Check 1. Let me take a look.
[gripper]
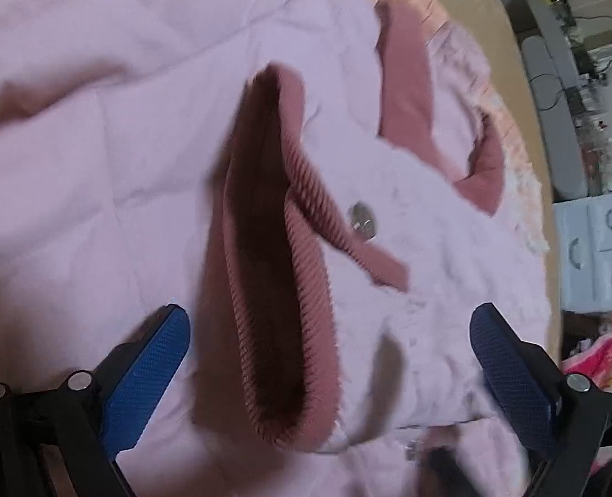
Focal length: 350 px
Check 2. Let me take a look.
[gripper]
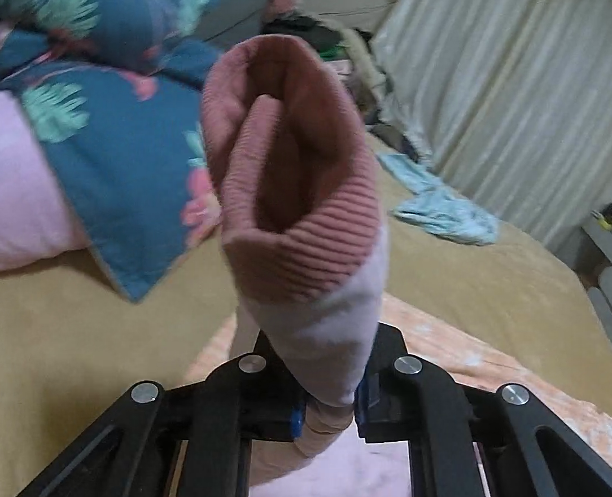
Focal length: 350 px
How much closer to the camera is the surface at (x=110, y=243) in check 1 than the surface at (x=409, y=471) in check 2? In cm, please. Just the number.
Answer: 23.2
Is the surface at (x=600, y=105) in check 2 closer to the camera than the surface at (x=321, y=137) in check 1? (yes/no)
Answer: No.
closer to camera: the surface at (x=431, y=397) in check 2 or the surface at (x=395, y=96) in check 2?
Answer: surface at (x=431, y=397) in check 2
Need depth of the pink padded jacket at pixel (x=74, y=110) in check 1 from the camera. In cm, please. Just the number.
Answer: 8.7
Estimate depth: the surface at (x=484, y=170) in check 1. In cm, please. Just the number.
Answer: 31.9
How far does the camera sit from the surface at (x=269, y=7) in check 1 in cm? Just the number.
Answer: 15.6
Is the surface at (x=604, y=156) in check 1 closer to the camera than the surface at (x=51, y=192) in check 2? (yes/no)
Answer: No.
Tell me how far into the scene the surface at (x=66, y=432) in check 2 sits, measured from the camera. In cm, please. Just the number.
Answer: 26.8
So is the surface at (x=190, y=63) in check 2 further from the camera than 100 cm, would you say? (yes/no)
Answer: No.
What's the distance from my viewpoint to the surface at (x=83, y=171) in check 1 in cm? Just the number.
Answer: 9.0
